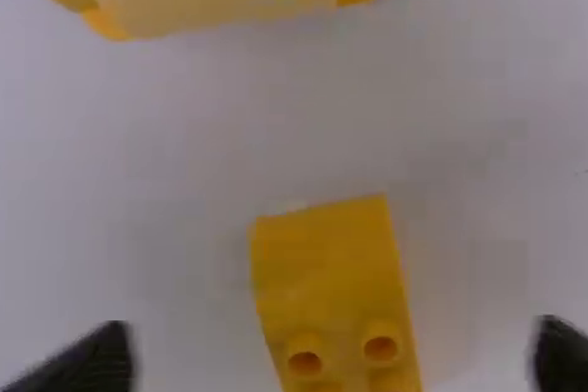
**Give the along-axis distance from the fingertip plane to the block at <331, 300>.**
about 6 mm

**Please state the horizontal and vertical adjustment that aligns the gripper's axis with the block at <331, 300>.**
0 mm left and 6 mm up

